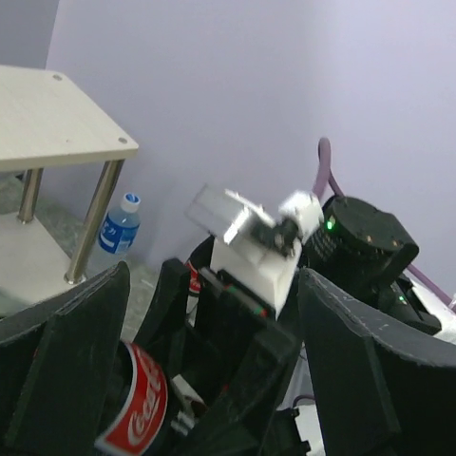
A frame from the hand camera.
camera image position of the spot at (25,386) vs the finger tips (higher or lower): lower
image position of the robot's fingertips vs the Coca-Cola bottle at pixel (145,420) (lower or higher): higher
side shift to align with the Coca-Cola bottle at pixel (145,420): left by 3.2 centimetres
